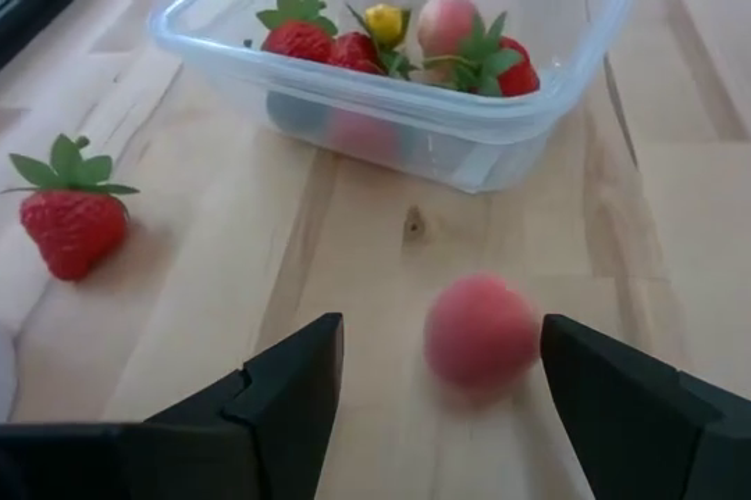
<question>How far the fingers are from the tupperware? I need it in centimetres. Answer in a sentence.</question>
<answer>The tupperware sits 7.1 cm from the gripper's fingertips.</answer>
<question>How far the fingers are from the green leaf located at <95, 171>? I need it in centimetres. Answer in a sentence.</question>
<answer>The green leaf located at <95, 171> sits 16.1 cm from the gripper's fingertips.</answer>
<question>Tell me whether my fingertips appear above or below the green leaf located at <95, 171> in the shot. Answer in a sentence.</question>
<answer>The fingertips appear below the green leaf located at <95, 171> in the shot.</answer>
